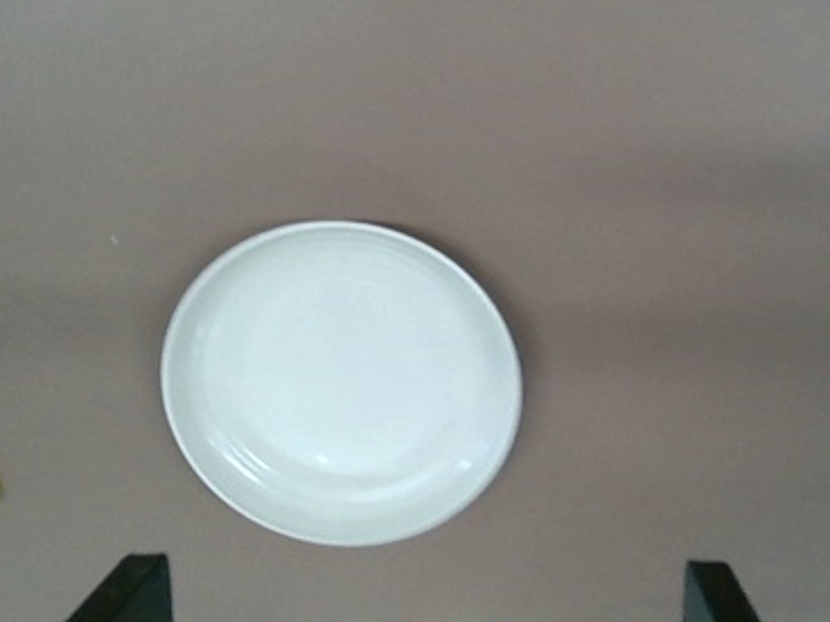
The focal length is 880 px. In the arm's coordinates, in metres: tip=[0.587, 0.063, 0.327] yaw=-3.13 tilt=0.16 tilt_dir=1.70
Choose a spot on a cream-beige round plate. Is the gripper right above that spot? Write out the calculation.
Cream-beige round plate: pixel (341, 381)
Where the gripper would land: (455, 207)
Gap right in the image ≈ -0.068 m
Gap up in the image ≈ -0.103 m
Image right, in the arm's axes = (cos(yaw), sin(yaw)) = (cos(-3.13), sin(-3.13)) = (-1.000, -0.012)
Image up, in the arm's axes = (-sin(yaw), cos(yaw)) = (0.012, -1.000)
Move = gap right × image right + gap up × image up = -0.068 × (-1.000, -0.012) + (-0.103) × (0.012, -1.000) = (0.067, 0.104) m
Target = tip + move = (0.587, 0.063) + (0.067, 0.104) = (0.654, 0.167) m
Distance to move = √(0.067² + 0.104²) = 0.124 m
Lined up (within 0.02 m)? 0.124 ≥ 0.02, so no
